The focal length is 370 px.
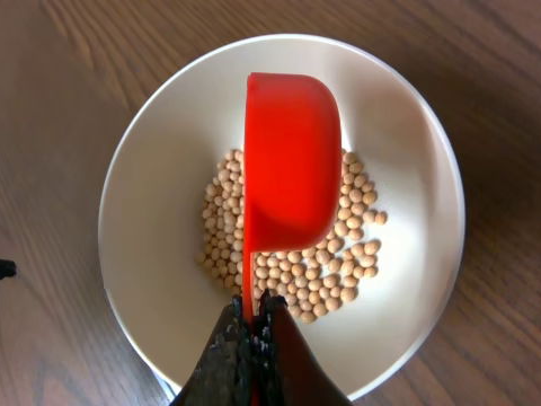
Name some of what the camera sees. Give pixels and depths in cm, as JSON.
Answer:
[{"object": "red scoop", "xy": [292, 158], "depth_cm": 10.1}, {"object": "bowl", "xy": [159, 224], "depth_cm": 21.3}, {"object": "beans", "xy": [338, 265], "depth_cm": 20.2}]

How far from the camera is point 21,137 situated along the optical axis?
1.226ft

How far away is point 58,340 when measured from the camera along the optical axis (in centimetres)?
31.2

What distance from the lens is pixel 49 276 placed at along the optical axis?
12.89 inches

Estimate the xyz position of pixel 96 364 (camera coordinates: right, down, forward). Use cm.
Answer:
(-14.5, 13.5, 29.3)

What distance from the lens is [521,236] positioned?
216mm

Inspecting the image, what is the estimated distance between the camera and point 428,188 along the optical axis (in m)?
0.158

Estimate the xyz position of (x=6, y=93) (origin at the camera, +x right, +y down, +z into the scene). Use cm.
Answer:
(-30.4, -12.6, 39.6)

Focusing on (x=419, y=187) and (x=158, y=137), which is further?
(x=158, y=137)

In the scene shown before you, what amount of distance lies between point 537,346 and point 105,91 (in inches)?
14.97

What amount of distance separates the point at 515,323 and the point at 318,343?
113 mm

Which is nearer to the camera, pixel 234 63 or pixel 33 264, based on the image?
pixel 234 63

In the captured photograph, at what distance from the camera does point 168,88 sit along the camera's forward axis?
188 millimetres

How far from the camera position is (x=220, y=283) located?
0.221 meters

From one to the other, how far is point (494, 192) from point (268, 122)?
180mm

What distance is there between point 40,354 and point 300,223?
0.332 meters

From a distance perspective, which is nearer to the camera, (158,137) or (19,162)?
(158,137)

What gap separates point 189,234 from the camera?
0.230 metres
